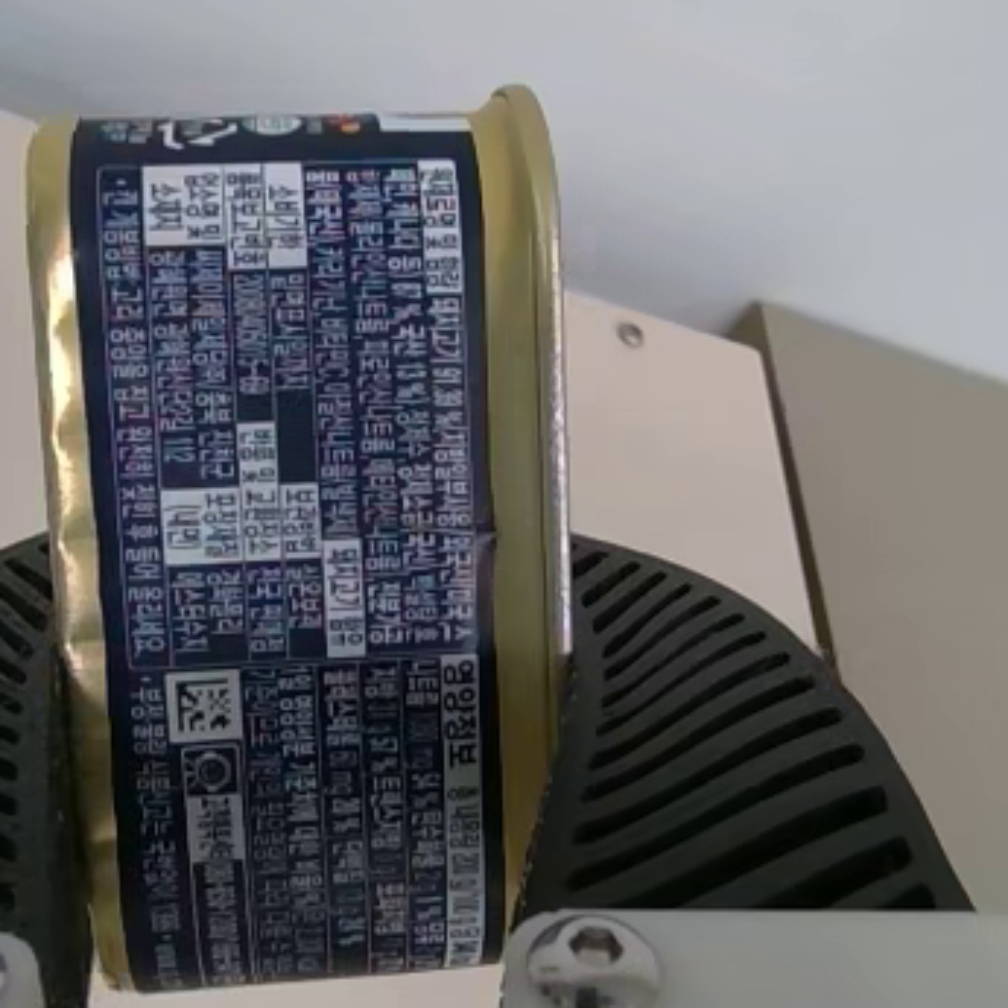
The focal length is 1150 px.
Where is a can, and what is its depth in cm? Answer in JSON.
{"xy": [302, 334], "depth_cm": 9.8}
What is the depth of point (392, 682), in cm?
10.2
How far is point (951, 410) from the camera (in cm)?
67.2
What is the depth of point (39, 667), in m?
0.099
